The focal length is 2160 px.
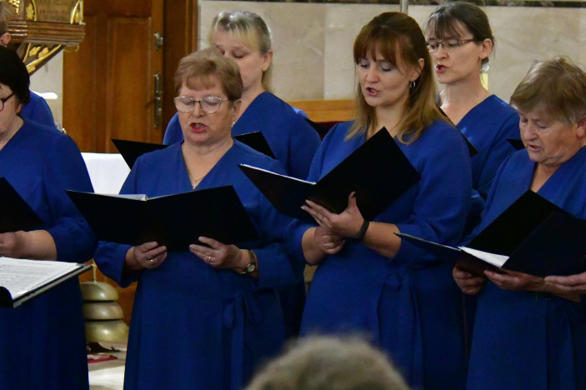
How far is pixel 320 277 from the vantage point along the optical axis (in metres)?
6.71

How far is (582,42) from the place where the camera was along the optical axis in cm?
1816

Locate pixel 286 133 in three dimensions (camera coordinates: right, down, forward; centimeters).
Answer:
(-3, -24, 835)

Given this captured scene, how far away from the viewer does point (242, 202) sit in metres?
6.52

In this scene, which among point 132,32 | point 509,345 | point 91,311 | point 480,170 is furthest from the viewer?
point 132,32

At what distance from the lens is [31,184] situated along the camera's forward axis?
6958mm

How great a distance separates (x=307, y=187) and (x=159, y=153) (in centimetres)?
110

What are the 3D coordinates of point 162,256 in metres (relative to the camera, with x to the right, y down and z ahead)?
(-0.39, 0.18, 6.50)

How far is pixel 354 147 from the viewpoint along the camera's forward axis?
22.2ft

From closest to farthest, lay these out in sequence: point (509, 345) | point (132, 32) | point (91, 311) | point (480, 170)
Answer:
point (509, 345) → point (480, 170) → point (91, 311) → point (132, 32)

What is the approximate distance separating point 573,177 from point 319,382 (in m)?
3.69

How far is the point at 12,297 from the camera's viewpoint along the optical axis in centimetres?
563

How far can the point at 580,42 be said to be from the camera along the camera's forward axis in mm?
18171

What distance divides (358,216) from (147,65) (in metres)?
10.9

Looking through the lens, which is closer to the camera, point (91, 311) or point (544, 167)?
point (544, 167)

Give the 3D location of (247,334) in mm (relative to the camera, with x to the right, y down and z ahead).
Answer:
(-140, 435, 6750)

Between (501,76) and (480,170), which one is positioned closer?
(480,170)

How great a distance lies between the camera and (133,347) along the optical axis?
6.81 meters

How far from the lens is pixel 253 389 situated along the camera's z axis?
257 cm

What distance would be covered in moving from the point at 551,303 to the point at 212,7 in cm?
1145

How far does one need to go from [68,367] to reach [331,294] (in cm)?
97

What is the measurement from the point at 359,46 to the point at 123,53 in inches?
406
